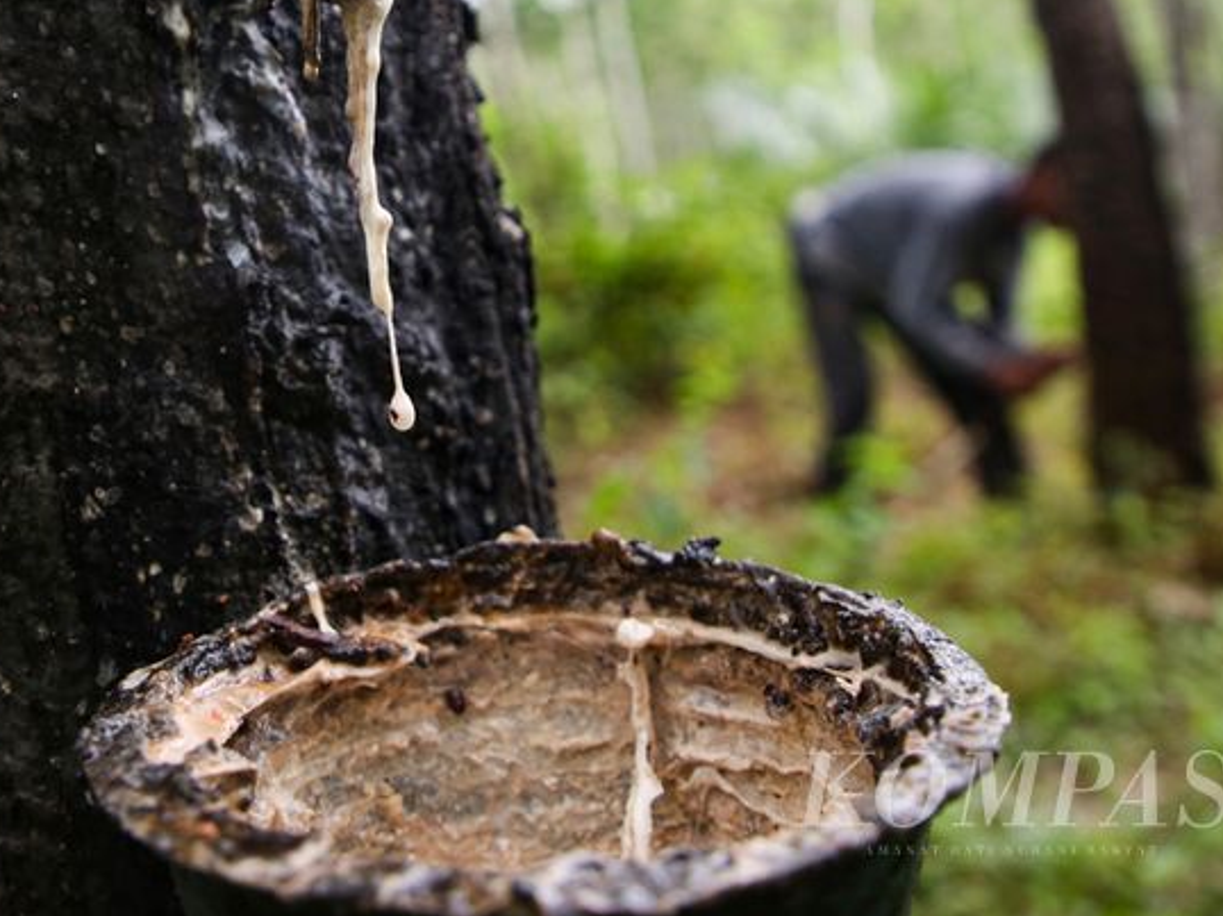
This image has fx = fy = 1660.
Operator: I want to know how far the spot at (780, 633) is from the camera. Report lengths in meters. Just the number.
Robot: 1.4
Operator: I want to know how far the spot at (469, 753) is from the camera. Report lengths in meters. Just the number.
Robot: 1.4
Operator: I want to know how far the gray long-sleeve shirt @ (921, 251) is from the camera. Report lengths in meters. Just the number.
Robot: 4.4
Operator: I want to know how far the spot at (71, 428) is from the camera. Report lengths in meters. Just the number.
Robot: 1.4
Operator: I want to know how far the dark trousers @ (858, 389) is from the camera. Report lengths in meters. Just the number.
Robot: 4.6
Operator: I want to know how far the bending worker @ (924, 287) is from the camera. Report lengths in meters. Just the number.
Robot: 4.3
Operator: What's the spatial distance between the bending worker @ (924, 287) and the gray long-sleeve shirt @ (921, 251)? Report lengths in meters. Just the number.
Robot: 0.1
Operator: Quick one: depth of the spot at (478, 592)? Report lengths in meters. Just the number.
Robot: 1.4
